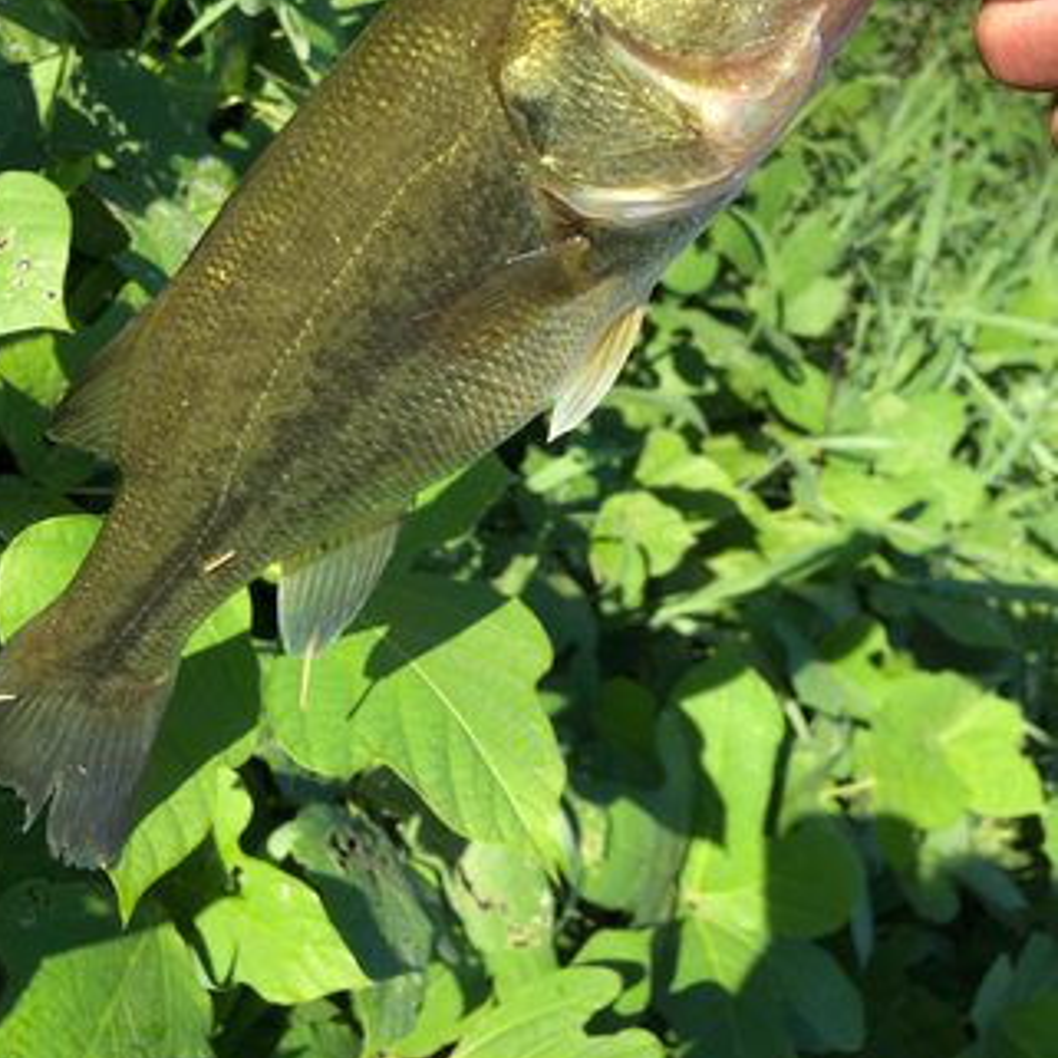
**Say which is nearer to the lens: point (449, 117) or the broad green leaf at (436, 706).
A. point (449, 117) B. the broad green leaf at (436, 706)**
A

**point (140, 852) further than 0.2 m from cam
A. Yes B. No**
A

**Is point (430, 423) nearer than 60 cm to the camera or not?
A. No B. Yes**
B

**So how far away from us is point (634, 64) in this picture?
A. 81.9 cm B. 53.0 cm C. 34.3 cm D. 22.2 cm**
C

